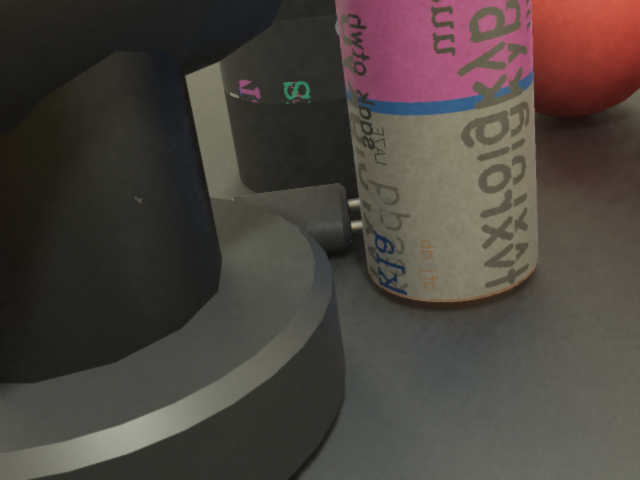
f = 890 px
The camera sees the spot at (248, 479) at a depth of 18.7 cm.
Looking at the spot at (270, 62) and the spot at (19, 94), what sits nearer the lens is the spot at (19, 94).
Comparing the spot at (341, 85) and the spot at (458, 117), the smaller distance from the camera belongs to the spot at (458, 117).
The distance from the camera to the spot at (525, 107) comes out to 24.2 cm.
A string stretched from the spot at (248, 479) to the spot at (330, 51) would measure 17.9 cm.
